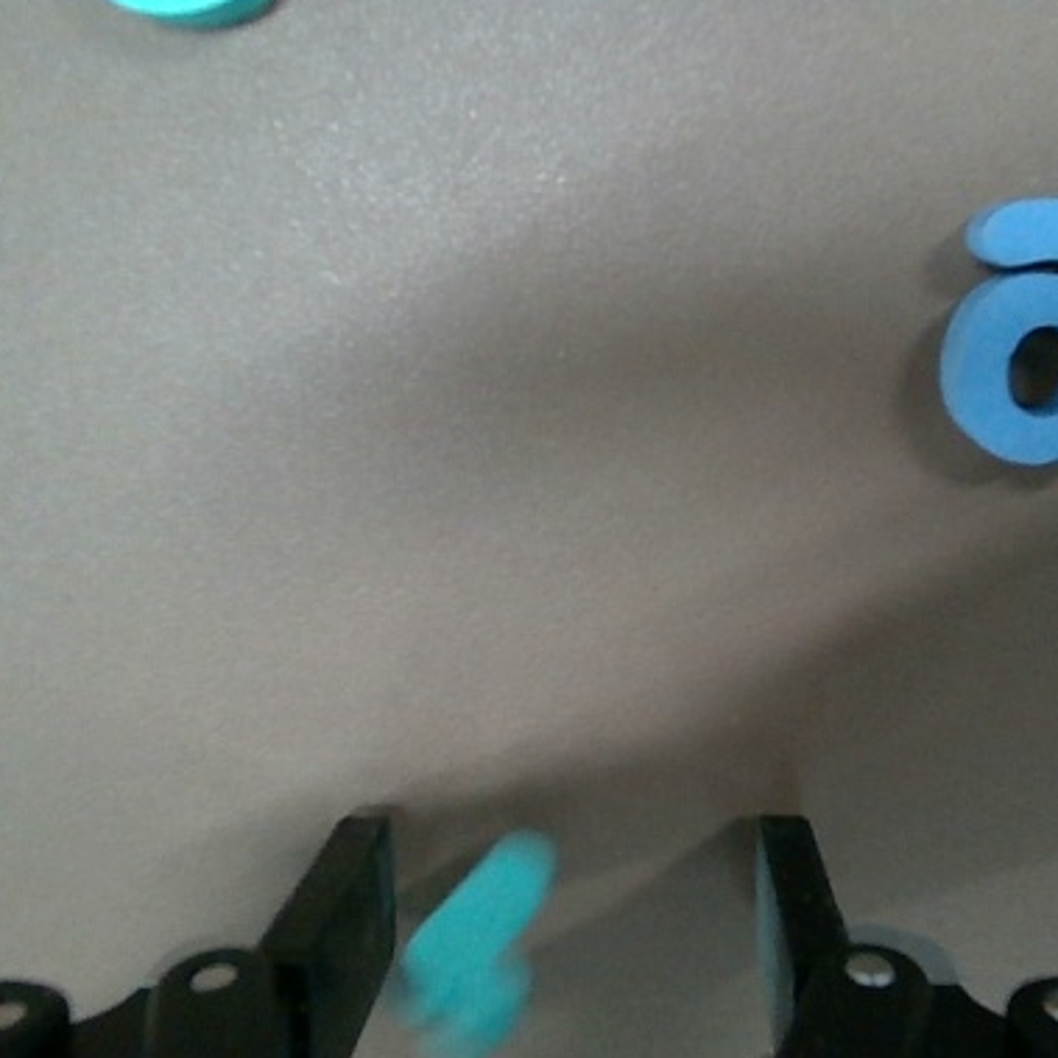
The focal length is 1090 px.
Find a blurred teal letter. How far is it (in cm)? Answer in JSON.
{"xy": [481, 956], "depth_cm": 14.4}
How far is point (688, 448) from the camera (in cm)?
14.5
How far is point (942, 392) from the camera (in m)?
0.142
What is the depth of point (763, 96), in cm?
13.6
